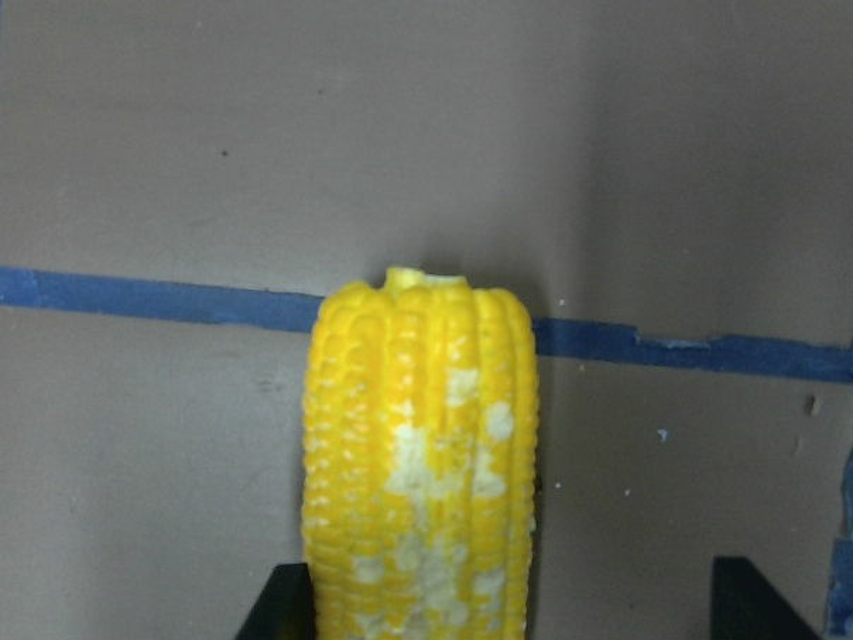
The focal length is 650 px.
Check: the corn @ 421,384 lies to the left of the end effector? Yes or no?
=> yes
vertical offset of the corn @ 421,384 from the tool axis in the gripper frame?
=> That's 2.0 inches up, gripper frame.
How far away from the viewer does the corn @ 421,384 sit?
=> The depth is 5.1 inches.
